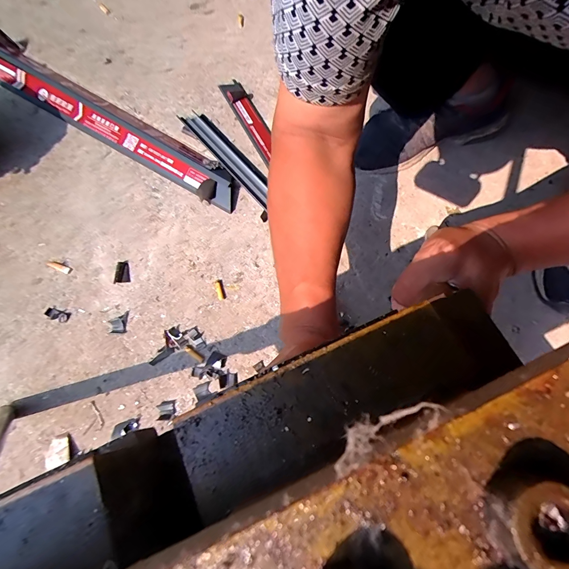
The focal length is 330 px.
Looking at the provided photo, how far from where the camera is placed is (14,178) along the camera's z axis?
605 millimetres

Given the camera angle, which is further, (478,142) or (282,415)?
(478,142)

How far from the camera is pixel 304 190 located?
1.046 ft

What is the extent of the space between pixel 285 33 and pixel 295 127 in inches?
2.89

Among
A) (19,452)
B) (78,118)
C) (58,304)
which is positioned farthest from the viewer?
(78,118)

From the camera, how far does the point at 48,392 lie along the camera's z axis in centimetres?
48.7

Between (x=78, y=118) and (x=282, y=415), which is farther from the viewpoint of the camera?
(x=78, y=118)

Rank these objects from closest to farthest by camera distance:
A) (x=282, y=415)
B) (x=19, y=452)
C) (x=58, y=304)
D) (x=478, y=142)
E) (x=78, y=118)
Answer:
1. (x=282, y=415)
2. (x=19, y=452)
3. (x=58, y=304)
4. (x=478, y=142)
5. (x=78, y=118)

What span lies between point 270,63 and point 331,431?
77.7 cm

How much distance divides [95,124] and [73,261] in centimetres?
28.1

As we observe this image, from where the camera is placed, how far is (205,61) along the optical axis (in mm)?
707

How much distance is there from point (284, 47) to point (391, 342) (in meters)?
0.260

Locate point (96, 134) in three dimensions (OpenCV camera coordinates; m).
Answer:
(-0.361, -0.290, 0.642)

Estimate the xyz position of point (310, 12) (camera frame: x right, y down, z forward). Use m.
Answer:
(0.018, -0.190, 0.233)

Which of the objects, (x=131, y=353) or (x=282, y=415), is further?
(x=131, y=353)

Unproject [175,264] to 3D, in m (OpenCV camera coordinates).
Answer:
(-0.183, -0.033, 0.556)

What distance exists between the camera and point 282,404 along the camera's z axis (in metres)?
0.125

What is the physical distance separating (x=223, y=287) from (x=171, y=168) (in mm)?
246

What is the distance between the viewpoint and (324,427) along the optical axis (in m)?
0.121

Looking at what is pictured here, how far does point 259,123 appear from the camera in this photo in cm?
62.8

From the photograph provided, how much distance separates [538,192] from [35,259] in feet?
2.766

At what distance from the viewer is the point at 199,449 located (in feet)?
0.395

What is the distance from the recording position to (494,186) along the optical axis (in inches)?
22.37
